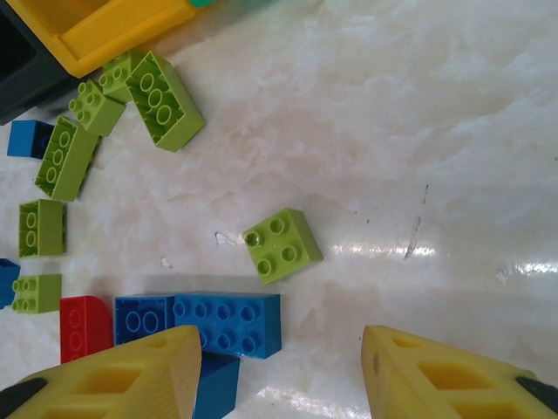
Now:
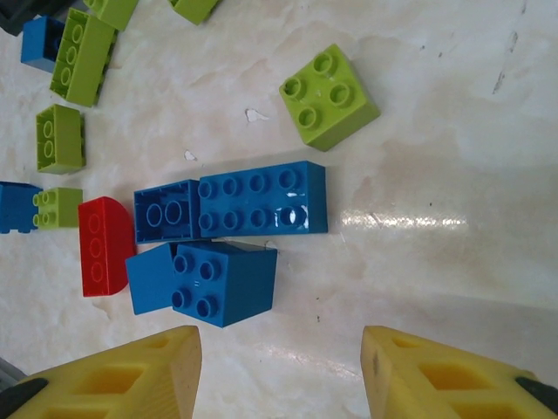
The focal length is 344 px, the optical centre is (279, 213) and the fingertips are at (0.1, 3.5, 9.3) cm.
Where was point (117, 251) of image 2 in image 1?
[96, 345]
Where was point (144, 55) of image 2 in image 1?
[126, 163]
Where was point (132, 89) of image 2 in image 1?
[113, 191]
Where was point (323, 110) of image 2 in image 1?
[276, 261]
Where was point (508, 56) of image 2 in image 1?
[414, 233]
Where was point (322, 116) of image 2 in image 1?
[275, 266]
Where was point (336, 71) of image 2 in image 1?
[287, 232]
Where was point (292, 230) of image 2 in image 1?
[251, 355]
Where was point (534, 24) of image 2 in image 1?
[431, 214]
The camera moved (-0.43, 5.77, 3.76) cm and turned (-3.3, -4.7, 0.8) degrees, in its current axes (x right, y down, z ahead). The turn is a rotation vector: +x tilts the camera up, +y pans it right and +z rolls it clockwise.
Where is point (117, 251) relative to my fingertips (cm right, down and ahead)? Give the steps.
In image 1: (96, 345)
Lens distortion: small
Corrected for the turn = (96, 345) rotated by (3.3, 4.7, -0.8) degrees = (136, 320)
Shift in y = 320 - 251 = 69 px
Pixels from centre = 320 - 213 = 107 px
Depth = (focal length · move down - pixels from centre · move ahead) / shift = (344 · 5.77 - 107 · 3.76) / 69 = (1984.88 - 402.32) / 69 = 1582.56 / 69 = 22.9 cm
Right of the camera = (x - centre x) · depth / focal length = (117 - 279) · 22.9 / 344 = -10.8 cm
Down from the camera = (y - centre y) · depth / focal length = (251 - 213) · 22.9 / 344 = 2.5 cm
From the fingertips = (right, down, depth) - fingertips = (-10.8, 2.5, 22.9) - (0.1, 3.5, 9.3) = (-10.9, -1.0, 13.6) cm
If I closed now, would that point be between the fingertips? no
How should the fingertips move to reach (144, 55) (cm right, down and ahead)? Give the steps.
In image 1: (126, 163)
Lens distortion: small
Corrected for the turn = (126, 163) rotated by (3.3, 4.7, -0.8) degrees = (157, 146)
Shift in y = 146 - 55 = 91 px
Pixels from centre = 146 - 213 = -67 px
Depth = (focal length · move down - pixels from centre · move ahead) / shift = (344 · 5.77 - (-67) · 3.76) / 91 = (1984.88 - (-251.92)) / 91 = 2236.8 / 91 = 24.6 cm
Right of the camera ≈ -9.7 cm
Down from the camera ≈ -11.4 cm
From the fingertips = (right, down, depth) - fingertips = (-9.7, -11.4, 24.6) - (0.1, 3.5, 9.3) = (-9.8, -14.9, 15.3) cm
If I closed now, would that point be between the fingertips? no
